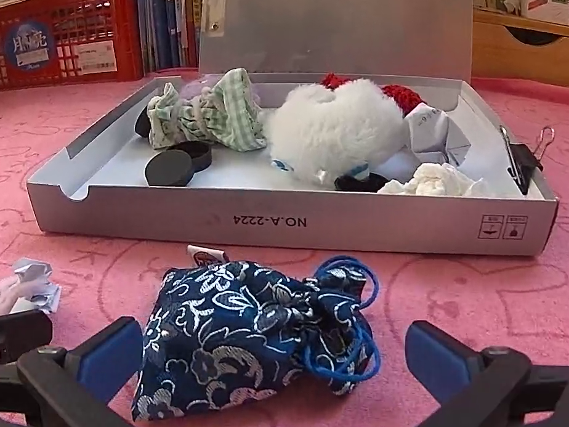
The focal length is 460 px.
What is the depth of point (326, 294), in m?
0.16
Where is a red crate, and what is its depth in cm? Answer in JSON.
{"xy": [69, 34], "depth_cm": 55.5}
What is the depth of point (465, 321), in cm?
19.1
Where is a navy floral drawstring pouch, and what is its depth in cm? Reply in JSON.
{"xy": [230, 334], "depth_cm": 14.7}
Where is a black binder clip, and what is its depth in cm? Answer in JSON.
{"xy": [524, 161], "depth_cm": 24.4}
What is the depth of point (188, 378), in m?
0.15
